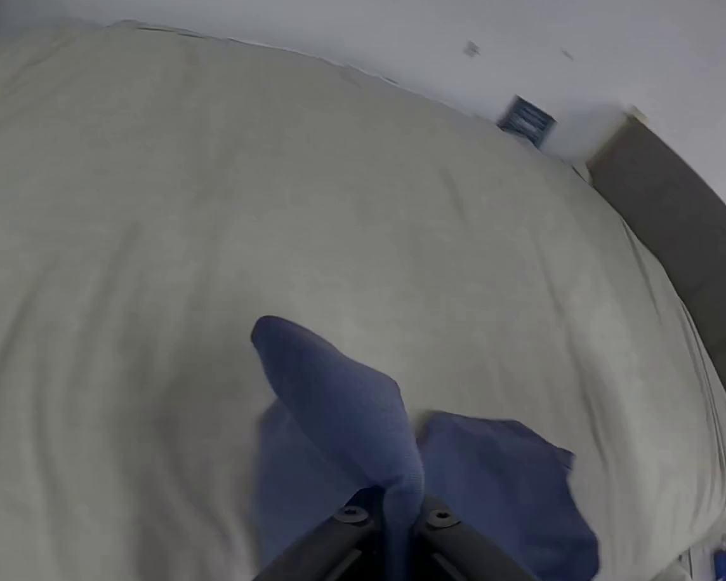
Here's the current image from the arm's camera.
(1) Find the distance between the point at 360,345 and the camera. In metres, please.
Solution: About 0.331 m
(2) Need the closer of the point at 466,348 and the point at 542,101 to the camera.
Solution: The point at 466,348
(3) Report the point-to-point distance between the point at 469,575 and the point at 466,348. In metres, please.
Solution: About 0.336 m
(4) I'd like the distance from the camera to the point at 488,96. In metres, please.
Solution: About 1.001 m
(5) Is the gap between the camera and the point at 469,575 smaller than 0.042 m? (Y/N)
Solution: N
(6) what is distance of the point at 373,86 to the camera
In metres, please.
Solution: About 0.855 m
(7) Where along the depth axis is the point at 150,541, counting from the camera? In metres, please.
Solution: About 0.172 m
